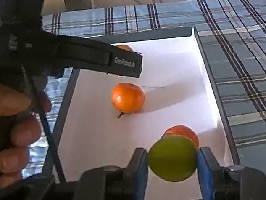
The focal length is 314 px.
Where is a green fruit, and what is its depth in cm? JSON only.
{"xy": [172, 159], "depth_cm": 13.9}
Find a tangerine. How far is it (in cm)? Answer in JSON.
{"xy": [127, 98], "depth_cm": 35.4}
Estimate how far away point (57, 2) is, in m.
0.676
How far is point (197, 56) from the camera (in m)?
0.451
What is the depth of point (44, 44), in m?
0.174
